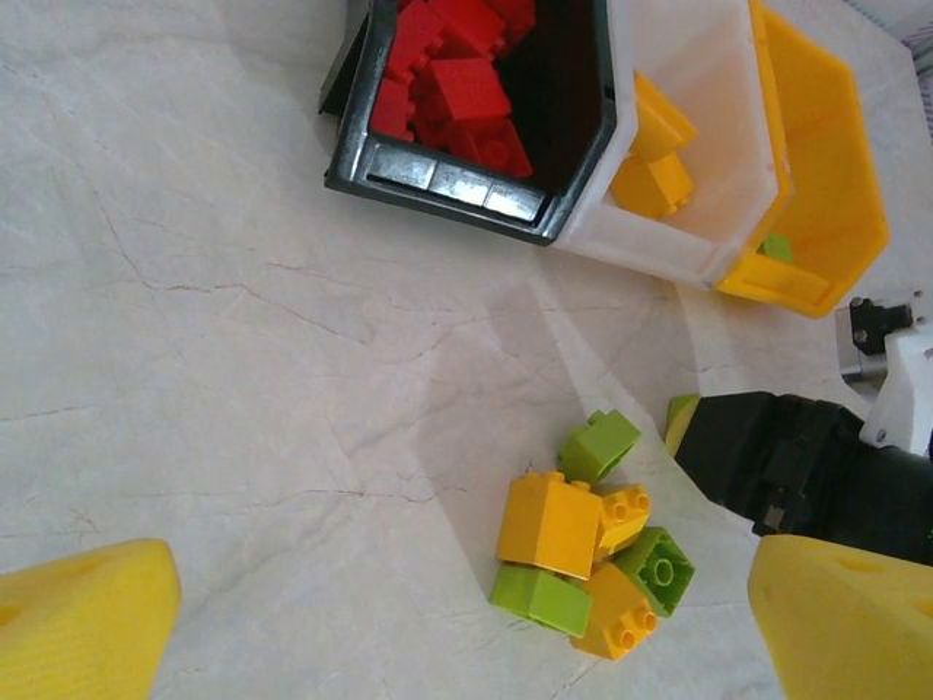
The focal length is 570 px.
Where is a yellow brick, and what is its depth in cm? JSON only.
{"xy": [627, 509], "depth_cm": 27.8}
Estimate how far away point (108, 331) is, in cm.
21.4
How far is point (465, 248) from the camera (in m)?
0.304
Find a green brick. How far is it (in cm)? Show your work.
Pixel: (540, 597)
Opposite edges: (495, 581), (587, 613)
Apparent size = √((587 - 495)² + (613 - 581)²) = 97 px
Actual size ≈ 4.3 cm
Depth = focal length · actual size / apparent size = 570 · 4.3 / 97 = 25.3 cm
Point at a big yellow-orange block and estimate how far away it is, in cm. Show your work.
Pixel: (551, 514)
Opposite edges: (542, 567), (561, 474)
Apparent size = √((561 - 542)² + (567 - 474)²) = 95 px
Actual size ≈ 4.2 cm
Depth = focal length · actual size / apparent size = 570 · 4.2 / 95 = 25.2 cm
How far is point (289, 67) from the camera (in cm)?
27.6
